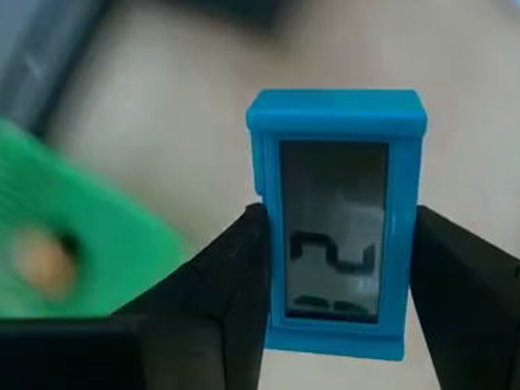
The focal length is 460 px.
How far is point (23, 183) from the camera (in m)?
0.286
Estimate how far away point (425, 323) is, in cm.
9.2
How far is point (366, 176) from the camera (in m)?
0.089
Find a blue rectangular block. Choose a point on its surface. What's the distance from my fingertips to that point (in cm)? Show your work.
Where the fingertips would meet: at (336, 222), depth: about 11.0 cm
Blue rectangular block: at (335, 215), depth: about 9.3 cm
Forward = object depth - fingertip depth = 9.3 - 11.0 = -1.7 cm
Right of the fingertips: about -0.2 cm
Down from the fingertips: about -0.4 cm
Straight-line distance = sqrt(forward^2 + right^2 + down^2) = sqrt((-1.7)^2 + (-0.2)^2 + (-0.4)^2) = 1.8 cm
